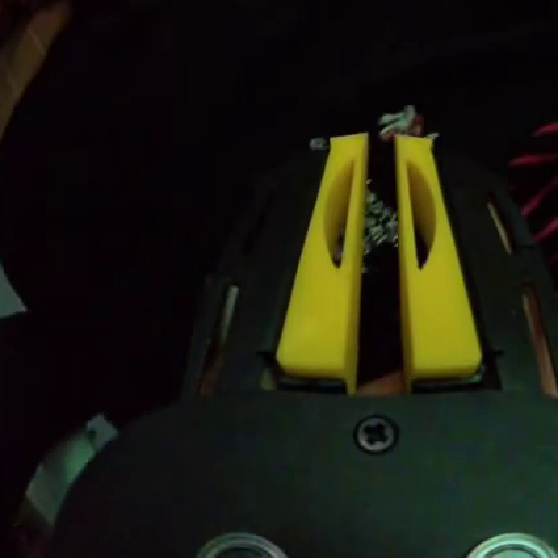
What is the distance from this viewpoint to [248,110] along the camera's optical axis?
0.949ft

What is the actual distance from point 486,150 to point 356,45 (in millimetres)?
133

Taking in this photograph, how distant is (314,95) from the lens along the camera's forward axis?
26.4 cm

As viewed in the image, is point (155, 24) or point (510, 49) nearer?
point (510, 49)

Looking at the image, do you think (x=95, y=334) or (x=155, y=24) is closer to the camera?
(x=155, y=24)

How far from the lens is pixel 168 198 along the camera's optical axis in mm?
348

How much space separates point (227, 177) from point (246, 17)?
0.144m

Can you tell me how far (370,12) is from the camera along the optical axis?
22.8cm

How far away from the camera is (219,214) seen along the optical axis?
1.076 feet

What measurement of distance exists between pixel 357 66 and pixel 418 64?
48mm

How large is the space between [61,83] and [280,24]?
0.991ft

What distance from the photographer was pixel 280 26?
0.260 metres

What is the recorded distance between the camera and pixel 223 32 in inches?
11.10

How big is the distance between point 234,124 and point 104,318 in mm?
282

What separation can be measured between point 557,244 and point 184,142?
32.6 centimetres

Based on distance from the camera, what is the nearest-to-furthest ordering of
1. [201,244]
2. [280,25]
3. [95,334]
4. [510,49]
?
[510,49]
[280,25]
[201,244]
[95,334]

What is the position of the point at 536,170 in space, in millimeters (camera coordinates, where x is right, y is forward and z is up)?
(180, 207, 68)

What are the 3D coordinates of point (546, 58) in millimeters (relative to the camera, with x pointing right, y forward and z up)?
(191, 179, 151)

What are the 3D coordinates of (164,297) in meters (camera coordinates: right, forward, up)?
(-0.116, 0.382, -0.022)

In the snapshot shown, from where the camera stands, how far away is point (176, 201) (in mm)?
345

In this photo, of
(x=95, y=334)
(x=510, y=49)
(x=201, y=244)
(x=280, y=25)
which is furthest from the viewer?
(x=95, y=334)

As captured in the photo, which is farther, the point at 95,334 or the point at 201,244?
the point at 95,334

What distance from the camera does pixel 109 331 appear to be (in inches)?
17.16
